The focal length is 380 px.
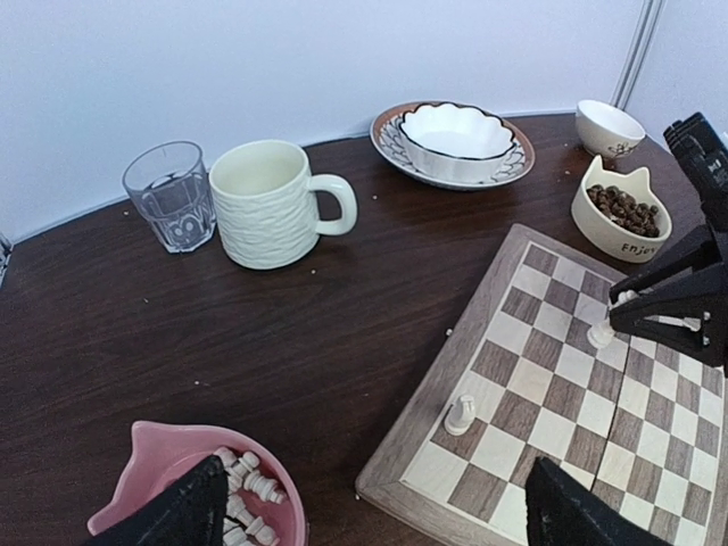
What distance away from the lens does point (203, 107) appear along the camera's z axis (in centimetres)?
41.2

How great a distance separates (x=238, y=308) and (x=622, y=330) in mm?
300

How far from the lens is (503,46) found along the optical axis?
1.632ft

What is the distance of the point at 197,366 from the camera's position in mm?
287

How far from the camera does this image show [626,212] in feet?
1.30

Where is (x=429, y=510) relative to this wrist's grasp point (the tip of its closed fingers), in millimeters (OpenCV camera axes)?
(32, 85, 111)

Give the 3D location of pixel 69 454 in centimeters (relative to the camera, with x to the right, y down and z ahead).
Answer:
(-25.1, 14.1, 22.6)

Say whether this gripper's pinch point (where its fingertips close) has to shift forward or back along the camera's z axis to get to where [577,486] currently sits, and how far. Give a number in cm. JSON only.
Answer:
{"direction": "back", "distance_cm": 2.2}

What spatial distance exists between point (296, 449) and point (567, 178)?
1.528 feet

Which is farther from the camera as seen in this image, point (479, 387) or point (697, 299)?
point (479, 387)

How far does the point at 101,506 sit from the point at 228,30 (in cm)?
48.6

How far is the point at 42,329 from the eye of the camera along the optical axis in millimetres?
297

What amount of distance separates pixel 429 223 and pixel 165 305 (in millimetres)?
277

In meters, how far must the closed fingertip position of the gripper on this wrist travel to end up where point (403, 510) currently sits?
0.14

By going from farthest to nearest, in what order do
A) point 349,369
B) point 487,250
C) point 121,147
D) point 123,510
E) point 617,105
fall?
point 617,105 > point 121,147 > point 487,250 > point 349,369 > point 123,510

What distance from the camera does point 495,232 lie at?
391 mm

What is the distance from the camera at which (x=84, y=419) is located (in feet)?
0.81

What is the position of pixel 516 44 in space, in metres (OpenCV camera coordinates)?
(0.228, -0.382, 0.502)

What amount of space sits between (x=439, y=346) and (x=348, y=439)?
10.5 cm

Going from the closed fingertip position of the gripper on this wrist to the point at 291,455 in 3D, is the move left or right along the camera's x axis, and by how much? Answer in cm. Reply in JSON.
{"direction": "left", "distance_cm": 5.9}

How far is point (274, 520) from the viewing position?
0.20m

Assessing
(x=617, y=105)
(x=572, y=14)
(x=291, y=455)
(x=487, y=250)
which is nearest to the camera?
(x=291, y=455)

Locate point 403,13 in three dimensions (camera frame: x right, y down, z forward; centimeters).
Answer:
(3.8, -35.3, 41.4)

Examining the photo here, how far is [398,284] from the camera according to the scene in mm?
344

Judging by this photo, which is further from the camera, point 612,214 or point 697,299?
point 612,214

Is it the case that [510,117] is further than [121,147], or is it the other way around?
[510,117]

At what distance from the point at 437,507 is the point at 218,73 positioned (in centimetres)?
48.7
